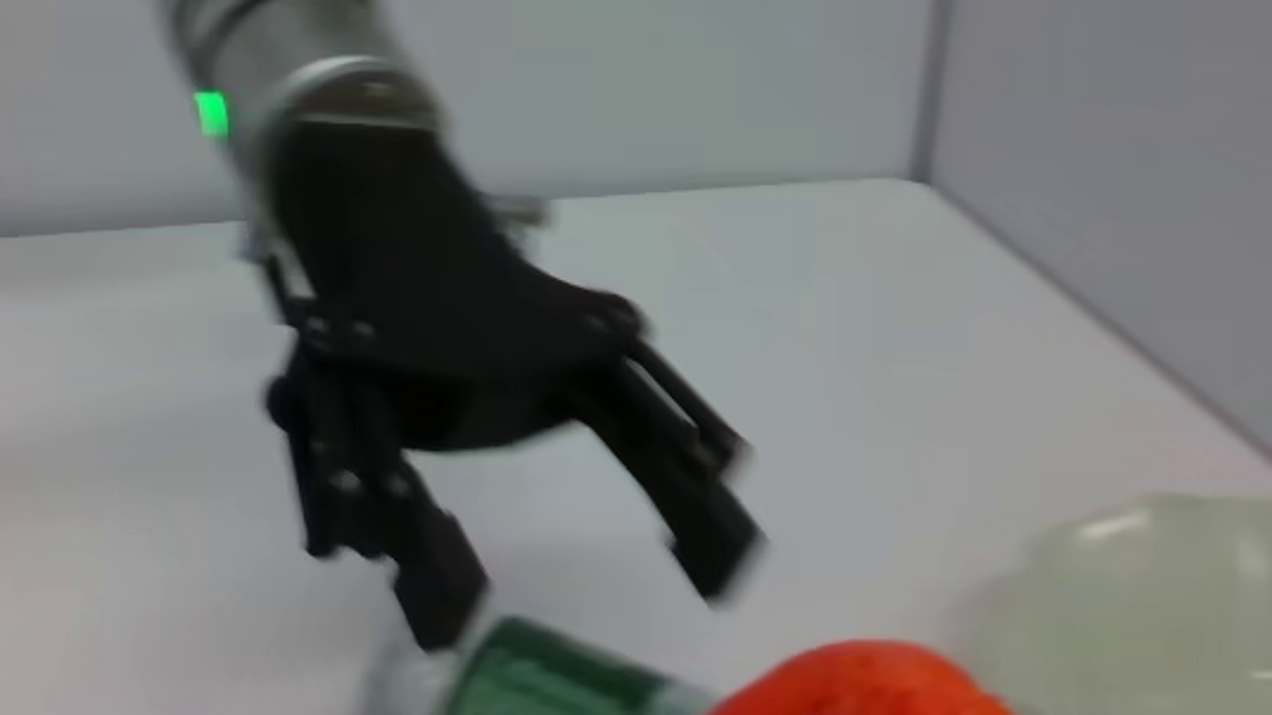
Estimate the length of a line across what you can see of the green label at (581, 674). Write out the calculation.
Real span: about 5.3 cm
Opposite edges: (463, 674), (656, 674)
Apparent span = 656 - 463 = 193 px
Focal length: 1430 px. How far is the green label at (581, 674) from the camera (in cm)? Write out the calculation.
Distance from the camera = focal length * real span / apparent span = 1430 * 5.3 / 193 = 39.3 cm
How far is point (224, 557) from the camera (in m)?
0.537
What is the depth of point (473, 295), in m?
0.359
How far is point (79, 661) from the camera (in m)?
0.483
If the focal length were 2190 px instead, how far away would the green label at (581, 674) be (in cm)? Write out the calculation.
Distance from the camera = focal length * real span / apparent span = 2190 * 5.3 / 193 = 60.1 cm
